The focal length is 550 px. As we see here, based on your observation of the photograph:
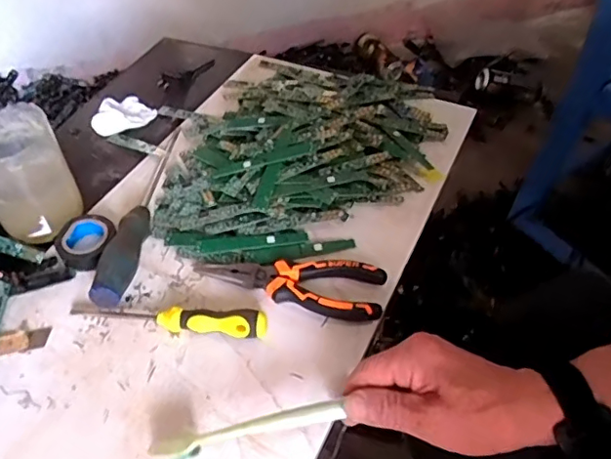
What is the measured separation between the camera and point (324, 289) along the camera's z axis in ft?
1.543

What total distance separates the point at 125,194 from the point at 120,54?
849 millimetres

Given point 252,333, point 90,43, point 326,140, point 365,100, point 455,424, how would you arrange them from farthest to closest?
point 90,43 → point 365,100 → point 326,140 → point 252,333 → point 455,424

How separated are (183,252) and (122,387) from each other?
128 mm

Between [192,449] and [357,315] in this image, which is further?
[357,315]

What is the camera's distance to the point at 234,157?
541mm

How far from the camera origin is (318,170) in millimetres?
521

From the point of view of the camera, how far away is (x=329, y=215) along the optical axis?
49.8cm

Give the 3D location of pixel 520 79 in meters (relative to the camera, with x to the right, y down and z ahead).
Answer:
(0.451, -0.314, 1.152)

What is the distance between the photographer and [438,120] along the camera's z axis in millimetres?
597

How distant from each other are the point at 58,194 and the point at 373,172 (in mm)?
288

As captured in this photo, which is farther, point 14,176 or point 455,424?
point 14,176

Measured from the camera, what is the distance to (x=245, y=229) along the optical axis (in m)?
0.500

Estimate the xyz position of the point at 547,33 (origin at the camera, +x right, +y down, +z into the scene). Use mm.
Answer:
(532, -431, 1211)

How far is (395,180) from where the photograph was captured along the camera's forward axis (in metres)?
0.539

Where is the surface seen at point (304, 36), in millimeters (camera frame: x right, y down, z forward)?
(-4, -466, 1328)

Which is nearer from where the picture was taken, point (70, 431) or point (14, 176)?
point (70, 431)

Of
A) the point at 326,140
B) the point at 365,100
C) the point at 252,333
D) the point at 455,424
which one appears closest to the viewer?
the point at 455,424

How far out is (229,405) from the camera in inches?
15.36

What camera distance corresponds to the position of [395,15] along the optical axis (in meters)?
1.268

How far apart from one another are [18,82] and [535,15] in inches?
46.18

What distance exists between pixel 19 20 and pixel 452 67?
944mm

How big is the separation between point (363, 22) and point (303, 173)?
91.8cm
